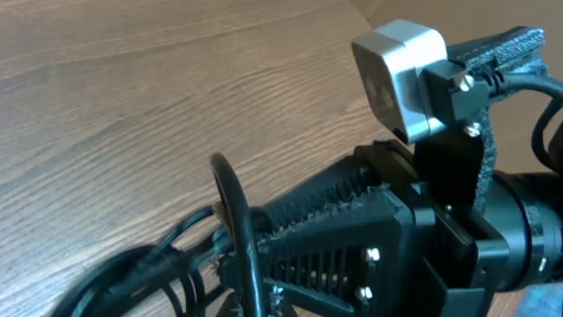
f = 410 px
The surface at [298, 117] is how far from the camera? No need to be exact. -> 64 cm.
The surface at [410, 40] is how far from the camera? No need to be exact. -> 15 cm.
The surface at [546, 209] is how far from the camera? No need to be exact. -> 19 cm.
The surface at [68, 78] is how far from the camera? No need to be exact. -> 49 cm.
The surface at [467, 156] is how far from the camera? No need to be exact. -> 17 cm.
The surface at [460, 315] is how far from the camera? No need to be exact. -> 16 cm.
